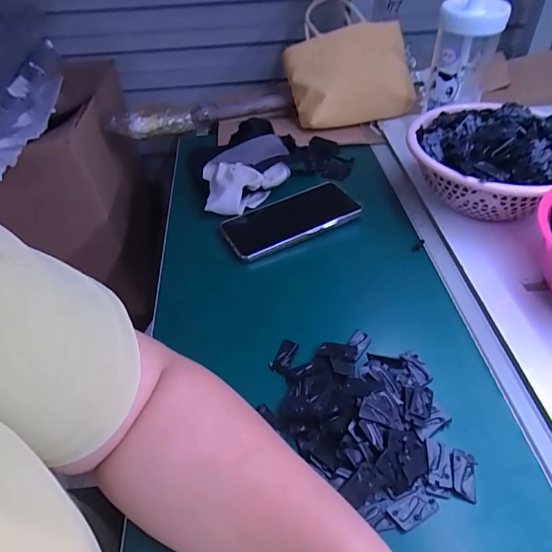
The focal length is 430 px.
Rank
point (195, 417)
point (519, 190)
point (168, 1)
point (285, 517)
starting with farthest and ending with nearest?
point (168, 1)
point (519, 190)
point (195, 417)
point (285, 517)

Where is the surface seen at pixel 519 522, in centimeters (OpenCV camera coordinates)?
(16.5, 16.7, 29.3)

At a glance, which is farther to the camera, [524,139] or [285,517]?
[524,139]

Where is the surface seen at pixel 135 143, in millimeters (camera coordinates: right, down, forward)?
(-302, -283, 926)

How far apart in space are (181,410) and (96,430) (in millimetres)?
50

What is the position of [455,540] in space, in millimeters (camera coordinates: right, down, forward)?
(119, 175, 285)

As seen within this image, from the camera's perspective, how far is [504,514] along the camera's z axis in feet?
0.972

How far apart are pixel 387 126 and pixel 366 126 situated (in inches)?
1.24

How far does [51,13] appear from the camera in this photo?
0.782 m

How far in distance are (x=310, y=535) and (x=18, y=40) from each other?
2.669 feet

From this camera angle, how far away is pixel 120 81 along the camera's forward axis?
0.881 metres

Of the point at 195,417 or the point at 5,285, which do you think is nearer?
the point at 5,285

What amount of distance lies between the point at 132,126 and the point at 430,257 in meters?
0.529

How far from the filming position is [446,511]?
11.70 inches

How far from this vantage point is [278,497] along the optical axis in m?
0.243

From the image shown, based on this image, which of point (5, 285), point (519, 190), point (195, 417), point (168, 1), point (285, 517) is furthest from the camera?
point (168, 1)

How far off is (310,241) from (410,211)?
0.437 ft

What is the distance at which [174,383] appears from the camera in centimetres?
29.2

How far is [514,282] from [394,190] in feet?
0.636

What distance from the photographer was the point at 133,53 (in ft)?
2.808

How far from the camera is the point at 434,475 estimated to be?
0.308m

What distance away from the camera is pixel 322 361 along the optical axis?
38.1 cm

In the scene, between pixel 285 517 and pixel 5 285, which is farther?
pixel 285 517
